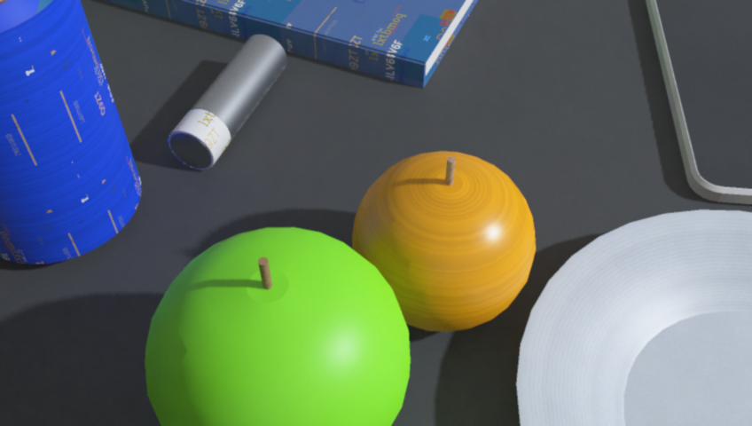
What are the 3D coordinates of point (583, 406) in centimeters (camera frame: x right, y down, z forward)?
(6.4, 5.9, 23.2)

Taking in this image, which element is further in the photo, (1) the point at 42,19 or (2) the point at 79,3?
(2) the point at 79,3

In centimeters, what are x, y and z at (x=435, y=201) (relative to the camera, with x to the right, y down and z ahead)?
(1.8, -0.3, 22.8)

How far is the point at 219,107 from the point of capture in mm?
311

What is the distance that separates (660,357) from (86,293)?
0.202 m

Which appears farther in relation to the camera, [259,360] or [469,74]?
[469,74]

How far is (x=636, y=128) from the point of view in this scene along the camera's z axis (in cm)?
33.2

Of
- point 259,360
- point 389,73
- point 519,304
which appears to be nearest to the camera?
point 259,360

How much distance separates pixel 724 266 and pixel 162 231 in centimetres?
20.9

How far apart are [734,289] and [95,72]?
232 mm

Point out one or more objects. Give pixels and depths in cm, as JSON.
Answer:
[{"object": "battery", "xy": [228, 103], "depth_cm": 31.4}]

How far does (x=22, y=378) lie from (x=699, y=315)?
0.758 feet

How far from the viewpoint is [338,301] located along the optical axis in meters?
0.192

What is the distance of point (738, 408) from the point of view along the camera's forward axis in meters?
0.239

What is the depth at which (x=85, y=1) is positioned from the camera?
1.305 ft

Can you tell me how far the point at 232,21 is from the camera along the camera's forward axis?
370 mm

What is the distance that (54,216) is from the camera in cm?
26.0

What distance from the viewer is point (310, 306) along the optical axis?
0.189 metres
